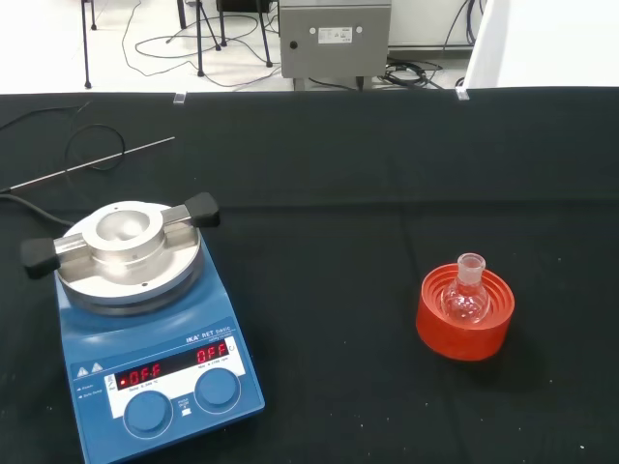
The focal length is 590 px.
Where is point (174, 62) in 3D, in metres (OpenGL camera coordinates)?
(-0.620, 0.772, -2.681)

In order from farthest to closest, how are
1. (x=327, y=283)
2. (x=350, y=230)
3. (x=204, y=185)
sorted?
1. (x=204, y=185)
2. (x=350, y=230)
3. (x=327, y=283)

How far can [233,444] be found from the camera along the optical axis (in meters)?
0.542

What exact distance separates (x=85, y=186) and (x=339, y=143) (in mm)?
381

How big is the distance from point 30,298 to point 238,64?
2173 millimetres

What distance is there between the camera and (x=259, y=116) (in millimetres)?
987

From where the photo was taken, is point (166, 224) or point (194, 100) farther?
point (194, 100)

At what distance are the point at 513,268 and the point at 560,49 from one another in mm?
1174

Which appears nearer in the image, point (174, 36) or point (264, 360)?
point (264, 360)

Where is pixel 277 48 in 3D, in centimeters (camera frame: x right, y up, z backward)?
(-16.5, 87.4, -280.7)

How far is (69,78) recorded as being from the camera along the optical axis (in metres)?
2.529

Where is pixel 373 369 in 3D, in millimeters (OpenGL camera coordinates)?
(63, -140, -605)

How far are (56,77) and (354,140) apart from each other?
2038 mm

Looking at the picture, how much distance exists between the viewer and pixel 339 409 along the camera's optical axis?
57.0 centimetres

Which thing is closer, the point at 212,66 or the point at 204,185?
the point at 204,185

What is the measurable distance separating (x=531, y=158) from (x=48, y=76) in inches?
89.10

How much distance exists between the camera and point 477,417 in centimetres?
56.5

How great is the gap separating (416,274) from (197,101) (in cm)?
52.8

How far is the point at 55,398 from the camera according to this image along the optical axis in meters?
0.577

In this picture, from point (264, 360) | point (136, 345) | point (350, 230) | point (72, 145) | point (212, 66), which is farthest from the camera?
point (212, 66)

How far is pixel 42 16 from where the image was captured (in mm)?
3027

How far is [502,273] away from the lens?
71.1cm

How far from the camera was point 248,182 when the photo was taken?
0.848 metres
